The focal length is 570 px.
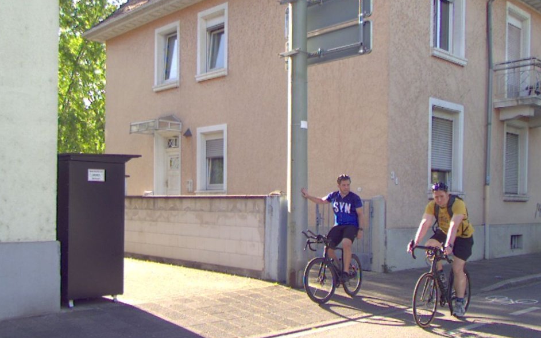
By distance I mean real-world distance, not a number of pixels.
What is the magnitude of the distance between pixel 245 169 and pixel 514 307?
317 inches

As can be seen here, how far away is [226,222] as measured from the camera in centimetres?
1089

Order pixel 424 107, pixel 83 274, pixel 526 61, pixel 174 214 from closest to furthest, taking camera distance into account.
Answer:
pixel 83 274 → pixel 174 214 → pixel 424 107 → pixel 526 61

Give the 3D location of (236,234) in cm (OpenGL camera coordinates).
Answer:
(-65, -118, -1070)

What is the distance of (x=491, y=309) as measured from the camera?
28.8ft

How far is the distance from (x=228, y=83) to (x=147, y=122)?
113 inches

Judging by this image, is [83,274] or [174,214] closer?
[83,274]

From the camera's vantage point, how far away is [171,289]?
8.59 m

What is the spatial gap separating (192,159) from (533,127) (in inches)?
404

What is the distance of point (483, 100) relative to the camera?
15853 mm

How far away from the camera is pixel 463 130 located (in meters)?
15.0

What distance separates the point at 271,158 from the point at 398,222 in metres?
3.73

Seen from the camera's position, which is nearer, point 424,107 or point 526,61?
point 424,107

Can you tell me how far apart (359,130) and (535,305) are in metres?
5.25

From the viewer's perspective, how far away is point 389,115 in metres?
12.6

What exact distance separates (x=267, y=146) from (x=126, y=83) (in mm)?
7189

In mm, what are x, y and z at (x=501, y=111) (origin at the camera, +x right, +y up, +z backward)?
(6207, 1478, -16637)

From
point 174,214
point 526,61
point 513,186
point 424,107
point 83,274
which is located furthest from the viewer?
point 513,186

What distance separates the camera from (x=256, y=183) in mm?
15196

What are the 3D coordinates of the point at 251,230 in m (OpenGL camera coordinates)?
(-0.36, -1.08, -10.39)

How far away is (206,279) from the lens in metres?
9.66

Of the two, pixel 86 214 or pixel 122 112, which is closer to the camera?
pixel 86 214

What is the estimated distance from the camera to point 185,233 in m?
11.8
